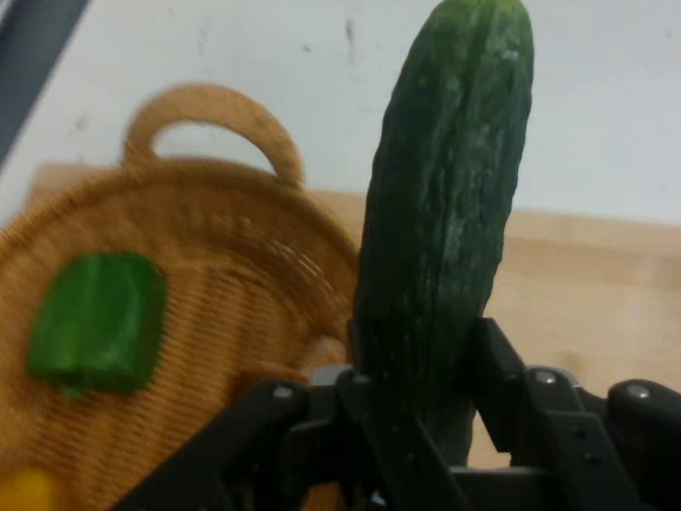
**Question:** From the camera's viewpoint, would 'go left of the green pepper at (x=99, y=326)' be a good hint for finding the cucumber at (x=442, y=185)?
**Answer:** no

**Question:** Which is safer from a crop that removes the top part of the photo, the green pepper at (x=99, y=326) or the cucumber?
**Answer:** the green pepper

**Question:** Were the green pepper at (x=99, y=326) and the cucumber swapped, would the camera then see the cucumber to the right or left of the green pepper at (x=99, y=326)?
**Answer:** left

**Question:** If a portrait-mode effect kept the foreground crisp and blurred the background, which of the cucumber or the green pepper at (x=99, y=326) would end up sharper?
**Answer:** the cucumber

**Question:** Would a depth camera at this viewpoint give the cucumber a greater depth reading than the green pepper at (x=99, y=326)?
**Answer:** no

